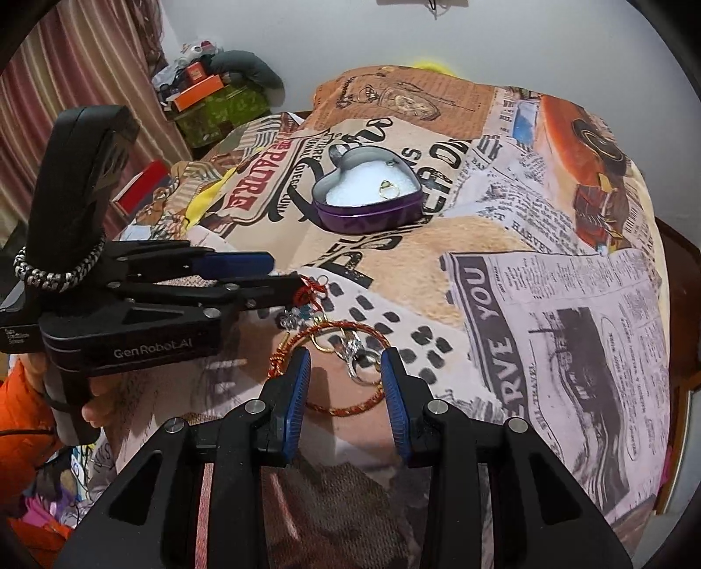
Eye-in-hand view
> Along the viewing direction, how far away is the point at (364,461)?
10.1 centimeters
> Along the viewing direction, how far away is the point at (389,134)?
33.8 centimeters
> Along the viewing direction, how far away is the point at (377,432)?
11.3 centimeters
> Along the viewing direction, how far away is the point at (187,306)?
9.8 centimeters
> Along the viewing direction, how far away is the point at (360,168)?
26.8 centimeters
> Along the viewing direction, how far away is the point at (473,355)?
13.7 centimeters
